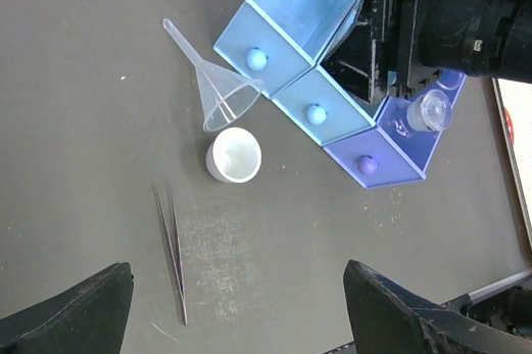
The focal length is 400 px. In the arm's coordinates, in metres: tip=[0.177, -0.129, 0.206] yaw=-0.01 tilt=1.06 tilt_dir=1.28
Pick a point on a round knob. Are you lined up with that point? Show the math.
Round knob: pixel (256, 59)
Going straight down, the gripper lands at: (132, 272)
Offset right in the picture ≈ 0.090 m
Offset up in the picture ≈ 0.181 m
Picture right, in the arm's axes = (cos(yaw), sin(yaw)) = (cos(-0.01), sin(-0.01)) = (1.000, -0.010)
Picture up, in the arm's axes = (-sin(yaw), cos(yaw)) = (0.010, 1.000)
Move = offset right × picture right + offset up × picture up = 0.090 × (1.000, -0.010) + 0.181 × (0.010, 1.000) = (0.092, 0.180) m
Target = tip + move = (0.177, -0.129) + (0.092, 0.180) = (0.269, 0.051) m
Distance to move = √(0.092² + 0.180²) = 0.202 m
Lined up (within 0.02 m)? 0.202 ≥ 0.02, so no
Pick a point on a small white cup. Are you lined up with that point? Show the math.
Small white cup: pixel (234, 156)
Going straight down, the gripper lands at: (132, 272)
Offset right in the picture ≈ 0.081 m
Offset up in the picture ≈ 0.100 m
Picture right, in the arm's axes = (cos(yaw), sin(yaw)) = (cos(-0.01), sin(-0.01)) = (1.000, -0.010)
Picture up, in the arm's axes = (-sin(yaw), cos(yaw)) = (0.010, 1.000)
Move = offset right × picture right + offset up × picture up = 0.081 × (1.000, -0.010) + 0.100 × (0.010, 1.000) = (0.082, 0.099) m
Target = tip + move = (0.177, -0.129) + (0.082, 0.099) = (0.259, -0.030) m
Distance to move = √(0.082² + 0.099²) = 0.129 m
Lined up (within 0.02 m)? 0.129 ≥ 0.02, so no
